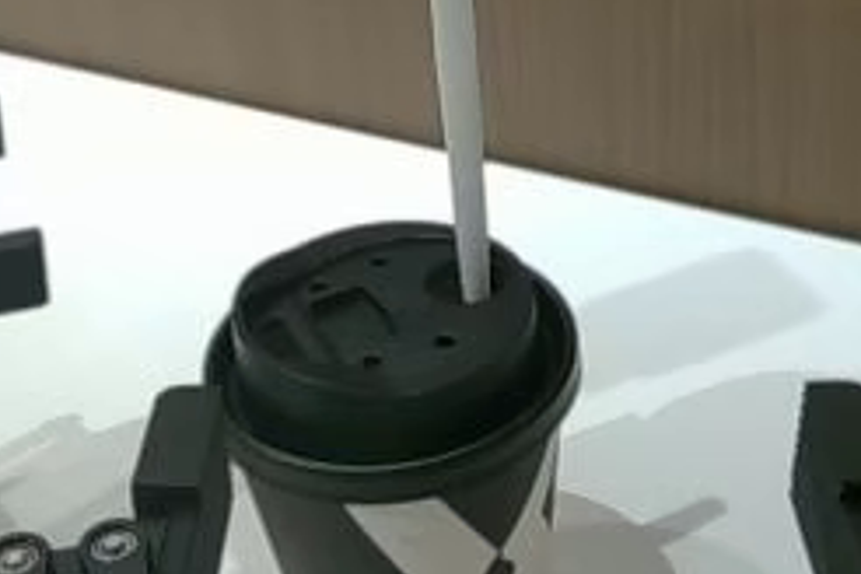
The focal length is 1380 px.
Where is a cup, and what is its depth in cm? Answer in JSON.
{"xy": [393, 411], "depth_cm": 29.7}
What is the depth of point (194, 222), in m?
0.569
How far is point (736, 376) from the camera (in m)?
0.452
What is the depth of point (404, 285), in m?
0.332
